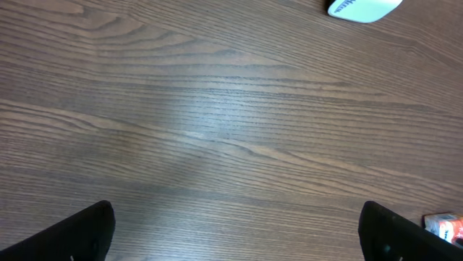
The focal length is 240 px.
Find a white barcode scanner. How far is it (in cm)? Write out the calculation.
Pixel: (360, 11)
Opposite edges: (328, 11), (389, 11)
Size in the image = 389 - 328 = 61 px
Actual size: about 8.3 cm
Distance from the camera = focal length * actual size / size in the image = 240 * 8.3 / 61 = 32.7 cm
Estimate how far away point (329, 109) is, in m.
0.354
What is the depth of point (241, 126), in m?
0.319
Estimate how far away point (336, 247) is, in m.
0.360
